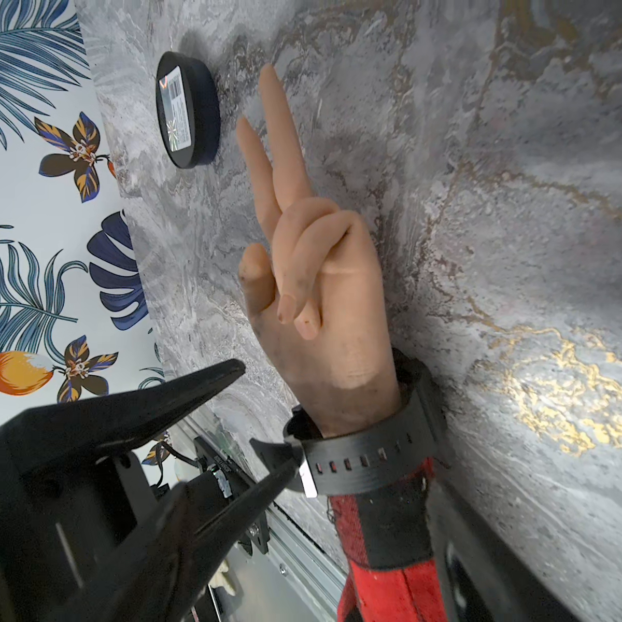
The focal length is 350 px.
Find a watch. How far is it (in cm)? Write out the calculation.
Location: (355, 463)
Endpoints: (298, 472), (435, 390)
Apparent size = √((435 − 298)² + (472 − 390)²) = 160 px
Real size ≈ 7.5 cm
Depth = focal length × real size ÷ apparent size = 350 × 7.5 ÷ 160 = 16.4 cm
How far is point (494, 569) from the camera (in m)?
0.06
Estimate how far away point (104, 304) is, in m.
0.64
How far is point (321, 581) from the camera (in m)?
0.34
